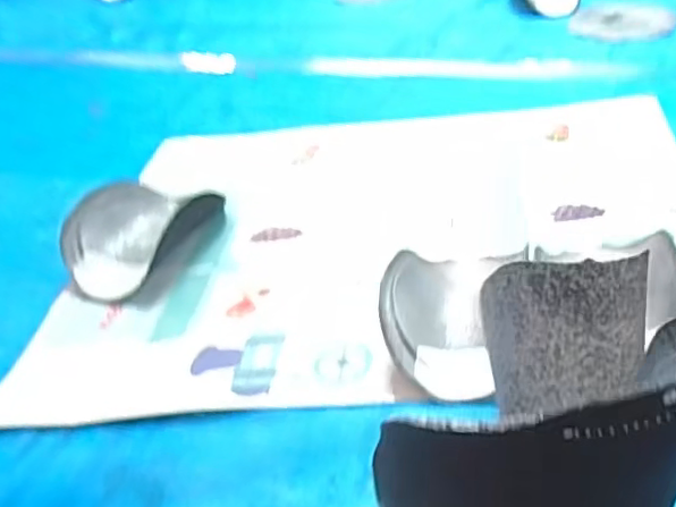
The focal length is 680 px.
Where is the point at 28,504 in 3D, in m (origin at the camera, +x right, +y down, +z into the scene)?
(-0.178, 0.149, 0.453)

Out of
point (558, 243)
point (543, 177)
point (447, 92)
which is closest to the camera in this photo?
point (558, 243)

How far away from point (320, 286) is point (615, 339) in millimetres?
394

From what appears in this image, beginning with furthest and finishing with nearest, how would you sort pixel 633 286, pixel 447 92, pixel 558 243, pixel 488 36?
pixel 488 36
pixel 447 92
pixel 558 243
pixel 633 286

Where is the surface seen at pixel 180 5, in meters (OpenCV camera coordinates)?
(-0.260, -0.431, 1.261)

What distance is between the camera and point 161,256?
1.933ft

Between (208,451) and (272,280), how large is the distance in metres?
0.158

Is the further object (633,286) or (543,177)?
(543,177)

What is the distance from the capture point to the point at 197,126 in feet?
2.708

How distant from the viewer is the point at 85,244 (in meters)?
0.617

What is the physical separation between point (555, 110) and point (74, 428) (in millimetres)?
512

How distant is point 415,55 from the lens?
91.1cm

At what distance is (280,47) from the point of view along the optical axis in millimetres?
1049

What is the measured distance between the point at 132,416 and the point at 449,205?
0.302 meters

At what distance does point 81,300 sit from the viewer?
1.968ft

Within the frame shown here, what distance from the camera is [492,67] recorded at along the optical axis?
833mm

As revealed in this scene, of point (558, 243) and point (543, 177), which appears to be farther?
point (543, 177)

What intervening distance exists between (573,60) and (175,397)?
61.0 cm

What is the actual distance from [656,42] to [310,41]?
50.0 cm

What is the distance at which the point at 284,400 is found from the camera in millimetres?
459

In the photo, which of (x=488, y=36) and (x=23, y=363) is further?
(x=488, y=36)

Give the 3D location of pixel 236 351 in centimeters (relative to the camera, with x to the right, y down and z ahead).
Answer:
(-6.7, 6.8, 50.5)

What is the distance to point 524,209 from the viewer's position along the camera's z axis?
1.888 ft
